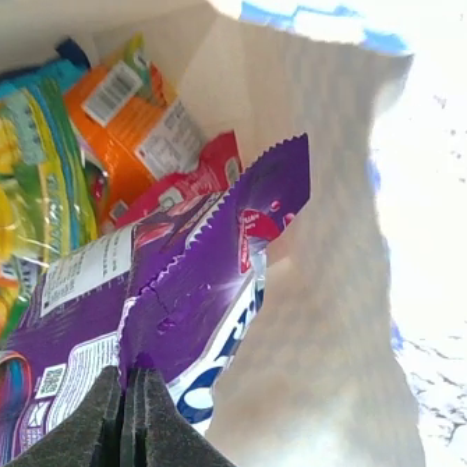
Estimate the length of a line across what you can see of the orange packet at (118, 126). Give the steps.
Physical size: about 7.0 cm
Edges: (85, 75), (154, 181)
Size in pixels = sqrt((154 - 85)^2 + (181 - 75)^2) = 126 px
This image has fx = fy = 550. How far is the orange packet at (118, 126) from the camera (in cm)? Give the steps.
Distance from the camera = focal length * physical size / size in pixels = 550 * 7.0 / 126 = 30.6 cm
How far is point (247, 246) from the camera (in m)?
0.158
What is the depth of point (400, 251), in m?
0.381
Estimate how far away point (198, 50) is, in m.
0.312
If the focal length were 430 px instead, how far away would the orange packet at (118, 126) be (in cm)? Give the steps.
Distance from the camera = focal length * physical size / size in pixels = 430 * 7.0 / 126 = 23.9 cm
